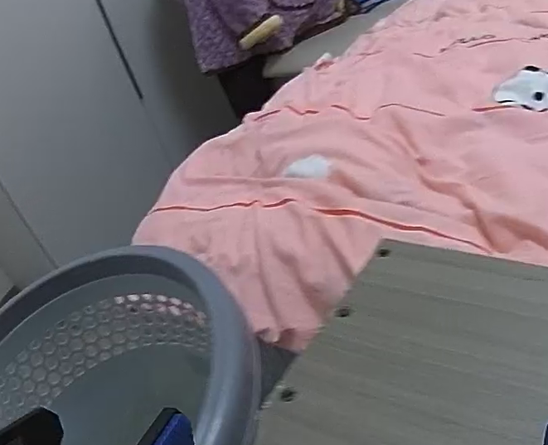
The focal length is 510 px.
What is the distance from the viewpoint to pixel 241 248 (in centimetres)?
56.9

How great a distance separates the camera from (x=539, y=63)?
598mm

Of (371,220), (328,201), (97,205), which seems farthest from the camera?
(97,205)

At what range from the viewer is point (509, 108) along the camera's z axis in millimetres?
522

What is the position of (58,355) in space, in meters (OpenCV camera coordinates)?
(-0.184, 0.103, 0.389)

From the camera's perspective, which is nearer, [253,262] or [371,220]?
[371,220]

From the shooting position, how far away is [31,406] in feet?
1.23

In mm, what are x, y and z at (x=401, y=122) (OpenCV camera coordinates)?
(147, -120, 580)

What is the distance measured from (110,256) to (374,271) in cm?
19.4

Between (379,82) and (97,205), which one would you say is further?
(97,205)

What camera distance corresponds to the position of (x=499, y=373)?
205mm

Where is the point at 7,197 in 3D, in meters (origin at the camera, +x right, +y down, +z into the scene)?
(-0.698, -0.081, 1.200)

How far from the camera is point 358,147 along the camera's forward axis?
0.57 metres

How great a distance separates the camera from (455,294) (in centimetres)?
25.2

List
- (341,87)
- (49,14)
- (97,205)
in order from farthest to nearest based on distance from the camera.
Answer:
(97,205) > (49,14) > (341,87)

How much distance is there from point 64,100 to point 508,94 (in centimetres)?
114.1

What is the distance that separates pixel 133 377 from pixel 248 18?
3.405 feet

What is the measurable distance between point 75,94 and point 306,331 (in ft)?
3.71

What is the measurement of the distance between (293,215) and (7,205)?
102.1 cm

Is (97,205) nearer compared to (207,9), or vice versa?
(207,9)

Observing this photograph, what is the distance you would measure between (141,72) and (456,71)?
3.515 feet

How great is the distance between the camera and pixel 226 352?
0.25 meters

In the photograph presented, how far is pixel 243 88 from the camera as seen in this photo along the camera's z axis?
135.5 cm
